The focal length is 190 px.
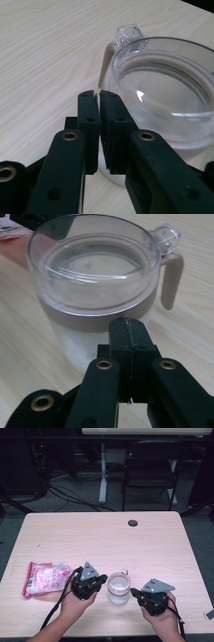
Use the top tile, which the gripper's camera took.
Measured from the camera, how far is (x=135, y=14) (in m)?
0.363

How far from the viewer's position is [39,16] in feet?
1.066

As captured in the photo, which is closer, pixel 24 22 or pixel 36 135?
pixel 36 135

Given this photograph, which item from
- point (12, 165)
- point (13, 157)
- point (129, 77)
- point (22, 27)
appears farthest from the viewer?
point (22, 27)

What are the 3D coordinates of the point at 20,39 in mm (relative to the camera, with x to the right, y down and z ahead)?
(-133, -103, 282)

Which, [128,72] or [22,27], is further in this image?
[22,27]

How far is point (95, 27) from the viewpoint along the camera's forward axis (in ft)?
1.065

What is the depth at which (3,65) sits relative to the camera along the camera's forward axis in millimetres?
246

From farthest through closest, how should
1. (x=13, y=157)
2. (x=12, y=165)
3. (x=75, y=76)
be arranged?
1. (x=75, y=76)
2. (x=13, y=157)
3. (x=12, y=165)

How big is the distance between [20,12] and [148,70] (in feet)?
0.999

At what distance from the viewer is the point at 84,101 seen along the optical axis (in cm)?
9.9

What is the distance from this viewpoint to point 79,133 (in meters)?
0.074

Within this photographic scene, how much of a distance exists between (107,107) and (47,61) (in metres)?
0.199

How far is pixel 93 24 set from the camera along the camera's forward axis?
328 millimetres

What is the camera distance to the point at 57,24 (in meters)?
0.317

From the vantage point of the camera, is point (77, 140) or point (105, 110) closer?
point (77, 140)

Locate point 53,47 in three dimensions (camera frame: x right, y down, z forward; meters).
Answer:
(-0.079, -0.088, 0.280)

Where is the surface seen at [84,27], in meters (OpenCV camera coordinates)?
(-0.039, -0.133, 0.321)

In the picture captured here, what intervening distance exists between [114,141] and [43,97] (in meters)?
0.166

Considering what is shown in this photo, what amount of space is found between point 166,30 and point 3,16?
27.9cm

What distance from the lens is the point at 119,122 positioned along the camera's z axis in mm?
80

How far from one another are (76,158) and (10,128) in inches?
6.46
